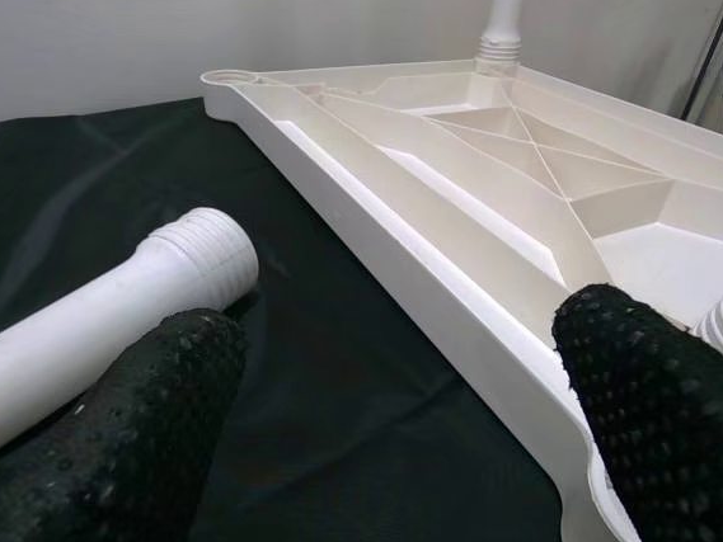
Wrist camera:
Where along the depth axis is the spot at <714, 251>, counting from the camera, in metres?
The camera is 0.344m from the spot at <714, 251>.

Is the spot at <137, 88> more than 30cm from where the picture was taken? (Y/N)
Y

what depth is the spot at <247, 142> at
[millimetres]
Estimated at 459mm.

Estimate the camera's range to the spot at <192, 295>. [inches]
That's 9.0in.

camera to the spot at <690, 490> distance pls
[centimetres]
About 6.3cm from the camera.

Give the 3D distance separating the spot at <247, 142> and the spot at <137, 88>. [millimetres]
Best guess: 134mm.

